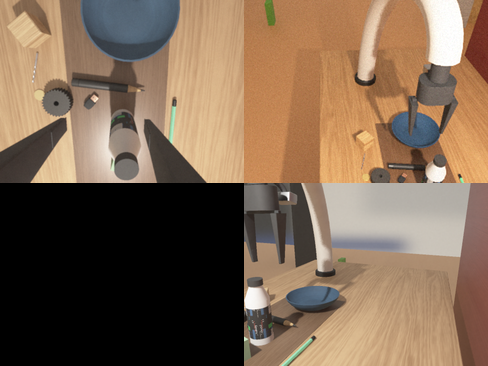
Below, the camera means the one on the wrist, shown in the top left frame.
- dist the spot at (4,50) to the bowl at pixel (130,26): 241 millimetres
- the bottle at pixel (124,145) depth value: 198 millimetres
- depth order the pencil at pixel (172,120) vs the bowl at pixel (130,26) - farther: The pencil
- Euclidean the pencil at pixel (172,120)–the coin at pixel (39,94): 280 millimetres
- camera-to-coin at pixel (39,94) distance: 300 millimetres
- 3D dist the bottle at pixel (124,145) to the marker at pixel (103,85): 125 millimetres
